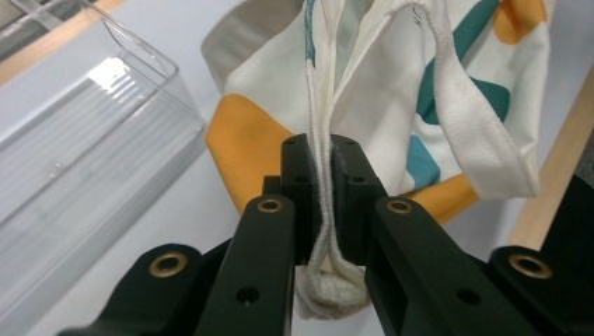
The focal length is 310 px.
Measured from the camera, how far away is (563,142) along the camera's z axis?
29.9 centimetres

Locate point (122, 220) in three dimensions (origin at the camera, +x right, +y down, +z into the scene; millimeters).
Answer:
(-153, 46, 265)

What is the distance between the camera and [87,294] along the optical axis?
0.786 feet

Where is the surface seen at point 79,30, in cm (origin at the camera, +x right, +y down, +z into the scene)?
(-26.7, -17.0, 37.0)

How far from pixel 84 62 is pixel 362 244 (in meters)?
0.395

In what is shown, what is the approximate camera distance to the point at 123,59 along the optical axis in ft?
1.134

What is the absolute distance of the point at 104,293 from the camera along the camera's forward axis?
240 millimetres

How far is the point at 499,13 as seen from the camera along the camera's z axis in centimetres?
26.5

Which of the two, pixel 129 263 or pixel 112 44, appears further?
pixel 112 44

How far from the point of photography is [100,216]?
0.874 ft

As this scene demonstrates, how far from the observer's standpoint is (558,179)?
0.285m

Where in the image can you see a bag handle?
[465, 119]

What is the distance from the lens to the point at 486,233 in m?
0.261

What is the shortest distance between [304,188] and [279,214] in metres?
0.014

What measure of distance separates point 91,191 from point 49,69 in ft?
0.575

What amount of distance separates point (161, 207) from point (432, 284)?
26.1cm

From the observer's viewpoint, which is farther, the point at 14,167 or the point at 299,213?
the point at 14,167

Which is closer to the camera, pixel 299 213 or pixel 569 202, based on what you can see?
pixel 299 213
